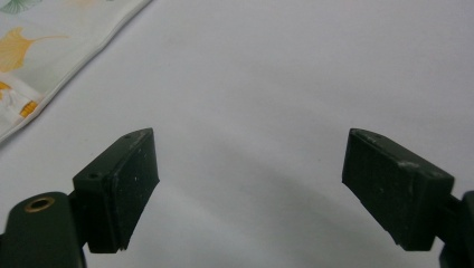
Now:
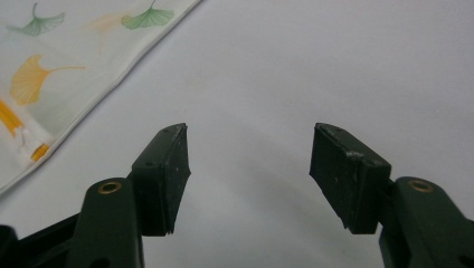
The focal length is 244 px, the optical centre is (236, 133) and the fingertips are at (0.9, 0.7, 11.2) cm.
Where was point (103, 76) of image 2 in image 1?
[86, 41]
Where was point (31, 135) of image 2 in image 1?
[18, 94]
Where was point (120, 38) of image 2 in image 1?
[101, 9]
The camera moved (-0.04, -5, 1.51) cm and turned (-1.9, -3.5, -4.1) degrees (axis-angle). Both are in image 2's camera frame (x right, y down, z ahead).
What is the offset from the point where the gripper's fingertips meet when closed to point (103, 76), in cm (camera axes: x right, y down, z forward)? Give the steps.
In image 1: (86, 41)
Lens distortion: small
Without the rotation = (86, 41) rotated by (1.9, 3.5, 4.1) degrees = (111, 25)
Disparity in y = 25 - 76 = -51 px
Pixels from centre = 25 - 133 = -108 px
Depth = (focal length * move down - pixels from centre * move ahead) / disparity = (244 * (-5) - (-108) * 1.51) / (-51) = (-1220 - (-163.08)) / (-51) = -1056.92 / (-51) = 20.7 cm
Right of the camera: about -11.4 cm
Down from the camera: about -4.9 cm
From the fingertips = (right, down, depth) - fingertips = (-11.4, -4.9, 20.7) - (0.9, 0.7, 11.2) = (-12.3, -5.6, 9.5) cm
Between the fingers? no
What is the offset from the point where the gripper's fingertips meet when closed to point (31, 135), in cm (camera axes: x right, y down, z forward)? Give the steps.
In image 1: (18, 94)
Lens distortion: small
Without the rotation = (18, 94) rotated by (1.9, 3.5, 4.1) degrees = (46, 73)
Disparity in y = 73 - 135 = -62 px
Pixels from centre = 73 - 133 = -60 px
Depth = (focal length * move down - pixels from centre * move ahead) / disparity = (244 * (-5) - (-60) * 1.51) / (-62) = (-1220 - (-90.6)) / (-62) = -1129.4 / (-62) = 18.2 cm
Right of the camera: about -15.5 cm
Down from the camera: about 0.1 cm
From the fingertips = (right, down, depth) - fingertips = (-15.5, 0.1, 18.2) - (0.9, 0.7, 11.2) = (-16.4, -0.6, 7.0) cm
Between the fingers? no
